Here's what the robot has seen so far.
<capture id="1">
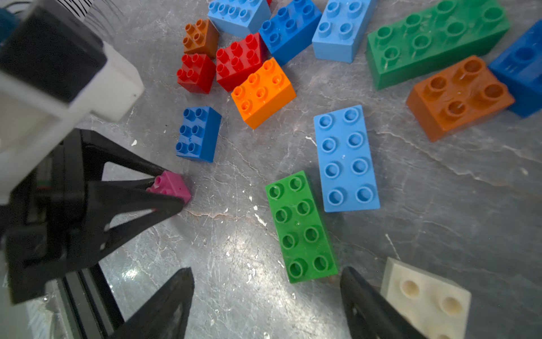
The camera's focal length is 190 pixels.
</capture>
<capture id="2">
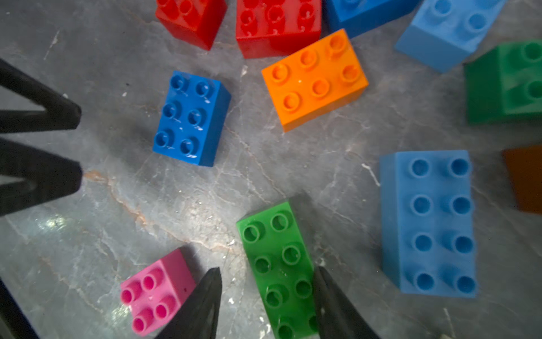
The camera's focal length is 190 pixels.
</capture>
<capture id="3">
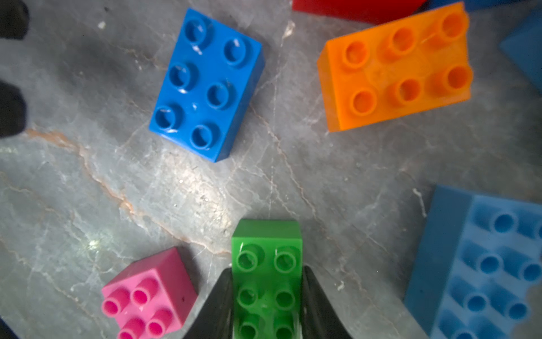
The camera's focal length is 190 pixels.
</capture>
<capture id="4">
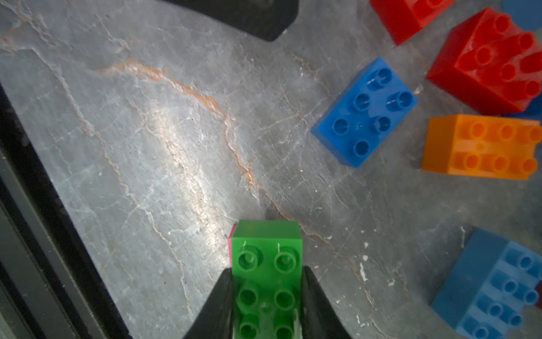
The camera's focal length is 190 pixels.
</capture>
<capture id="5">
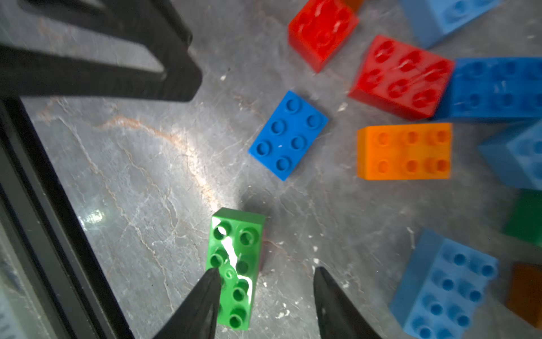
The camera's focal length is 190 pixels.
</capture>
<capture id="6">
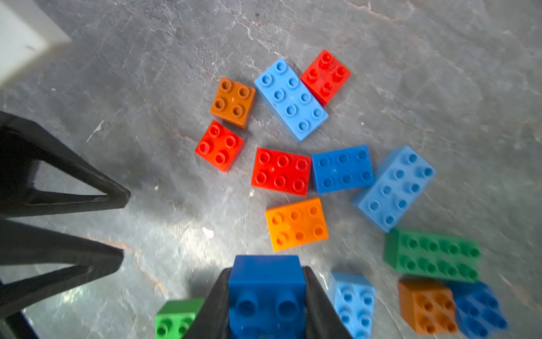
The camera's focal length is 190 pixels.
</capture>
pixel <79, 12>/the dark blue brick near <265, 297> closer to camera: dark blue brick near <265, 297>
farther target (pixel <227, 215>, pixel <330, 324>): pixel <227, 215>
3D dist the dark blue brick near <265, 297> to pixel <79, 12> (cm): 29.6
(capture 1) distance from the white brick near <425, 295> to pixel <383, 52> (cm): 13.2
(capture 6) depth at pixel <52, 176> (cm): 18.7
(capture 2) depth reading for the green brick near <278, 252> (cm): 9.9
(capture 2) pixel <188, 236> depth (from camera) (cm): 12.9
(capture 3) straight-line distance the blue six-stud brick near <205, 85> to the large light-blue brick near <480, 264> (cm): 13.0
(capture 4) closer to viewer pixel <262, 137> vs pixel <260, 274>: pixel <260, 274>
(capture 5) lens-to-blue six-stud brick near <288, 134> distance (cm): 12.6
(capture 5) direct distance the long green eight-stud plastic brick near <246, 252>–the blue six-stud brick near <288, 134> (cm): 7.4
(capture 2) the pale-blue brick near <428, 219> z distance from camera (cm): 8.9
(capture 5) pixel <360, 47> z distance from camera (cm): 13.4
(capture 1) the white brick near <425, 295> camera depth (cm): 9.4
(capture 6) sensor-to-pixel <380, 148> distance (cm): 17.9
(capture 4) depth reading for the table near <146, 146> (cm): 12.2
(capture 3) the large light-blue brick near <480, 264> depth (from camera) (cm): 7.6
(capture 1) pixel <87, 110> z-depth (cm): 9.6
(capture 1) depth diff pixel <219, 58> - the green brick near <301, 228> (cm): 5.8
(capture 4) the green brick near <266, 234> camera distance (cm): 8.6
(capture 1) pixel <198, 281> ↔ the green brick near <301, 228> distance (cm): 11.3
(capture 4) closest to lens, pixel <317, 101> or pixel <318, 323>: pixel <318, 323>
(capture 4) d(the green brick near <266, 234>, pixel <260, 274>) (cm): 1.6
